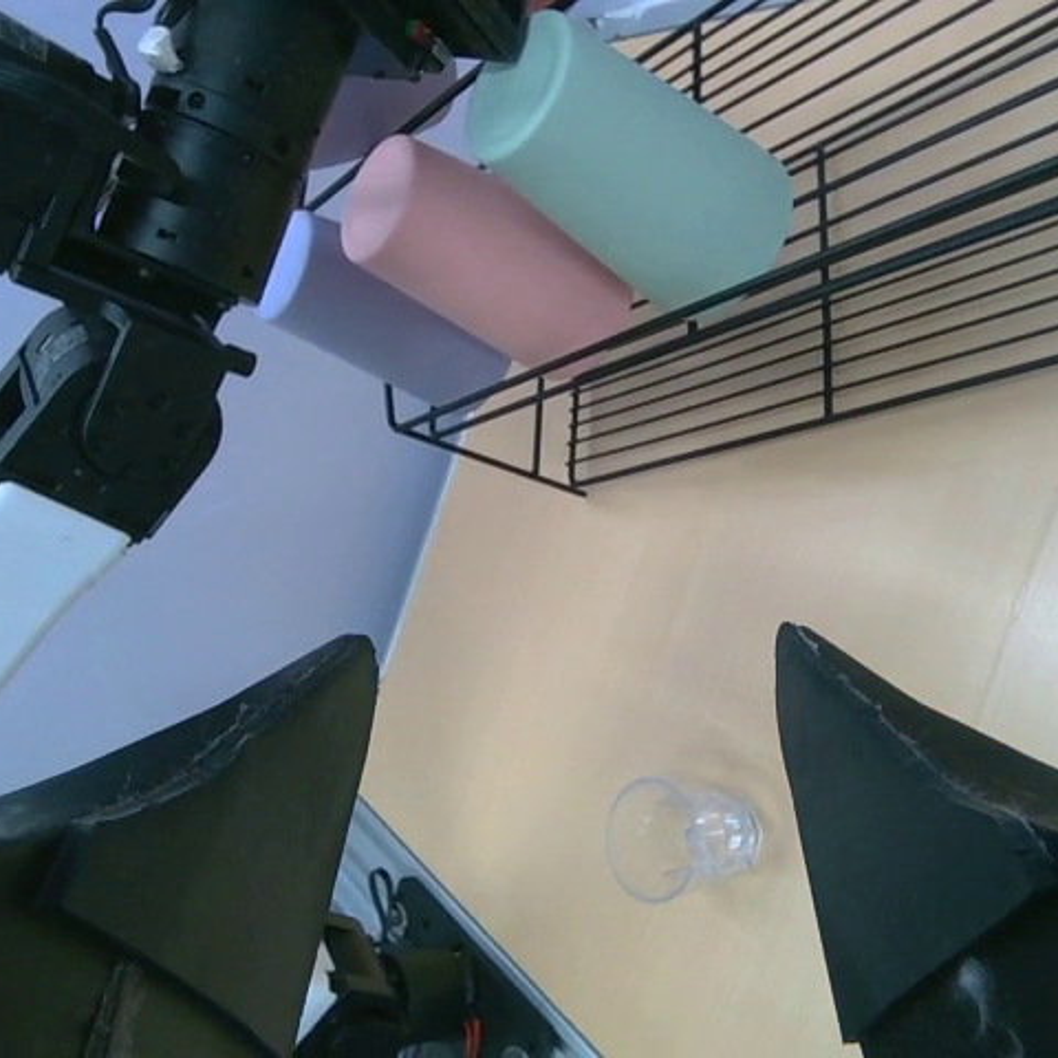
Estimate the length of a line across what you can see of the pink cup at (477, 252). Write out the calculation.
Actual size: about 13.9 cm
Edges: (357, 179), (611, 334)
Apparent size = sqrt((611 - 357)^2 + (334 - 179)^2) = 298 px
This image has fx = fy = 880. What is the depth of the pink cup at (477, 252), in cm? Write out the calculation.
Depth = focal length * actual size / apparent size = 880 * 13.9 / 298 = 41.0 cm
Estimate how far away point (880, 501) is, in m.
0.48
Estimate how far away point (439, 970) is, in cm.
60.5
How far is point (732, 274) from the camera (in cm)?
37.9
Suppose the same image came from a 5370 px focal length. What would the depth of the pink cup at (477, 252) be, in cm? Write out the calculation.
Depth = focal length * actual size / apparent size = 5370 * 13.9 / 298 = 250.5 cm
